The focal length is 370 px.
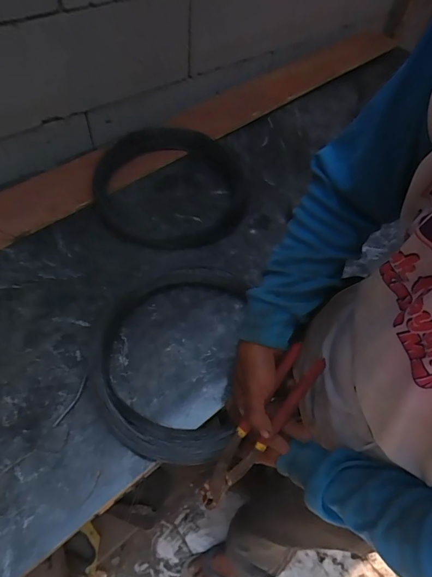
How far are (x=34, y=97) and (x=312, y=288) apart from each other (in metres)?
0.715

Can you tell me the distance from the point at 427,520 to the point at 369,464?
79 mm

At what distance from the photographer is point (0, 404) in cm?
50.8

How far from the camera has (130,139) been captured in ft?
2.452

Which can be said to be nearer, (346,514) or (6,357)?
(346,514)

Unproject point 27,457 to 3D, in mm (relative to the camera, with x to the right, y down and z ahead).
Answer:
(-242, 216, 475)

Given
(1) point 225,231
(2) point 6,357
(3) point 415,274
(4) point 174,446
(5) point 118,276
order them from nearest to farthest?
(3) point 415,274
(4) point 174,446
(2) point 6,357
(5) point 118,276
(1) point 225,231

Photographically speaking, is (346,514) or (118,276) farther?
(118,276)

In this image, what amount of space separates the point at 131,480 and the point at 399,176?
46.6 cm

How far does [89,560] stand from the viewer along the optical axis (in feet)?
3.148

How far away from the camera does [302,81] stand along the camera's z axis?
43.30 inches

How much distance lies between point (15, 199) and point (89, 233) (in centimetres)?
13.9

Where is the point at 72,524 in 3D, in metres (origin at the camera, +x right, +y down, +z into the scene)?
(-0.172, 0.283, 0.444)

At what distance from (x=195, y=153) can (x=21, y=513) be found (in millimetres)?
696

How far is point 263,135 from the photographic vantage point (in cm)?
87.2

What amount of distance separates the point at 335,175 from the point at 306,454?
12.69 inches

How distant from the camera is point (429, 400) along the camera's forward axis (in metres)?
0.294

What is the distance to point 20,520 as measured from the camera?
1.447ft

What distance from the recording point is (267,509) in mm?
692

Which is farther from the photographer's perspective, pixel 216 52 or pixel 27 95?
pixel 216 52

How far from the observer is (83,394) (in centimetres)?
52.0

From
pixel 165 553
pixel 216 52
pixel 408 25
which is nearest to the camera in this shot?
pixel 216 52

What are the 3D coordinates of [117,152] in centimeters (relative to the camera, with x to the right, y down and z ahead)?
(-19.8, -27.3, 74.1)
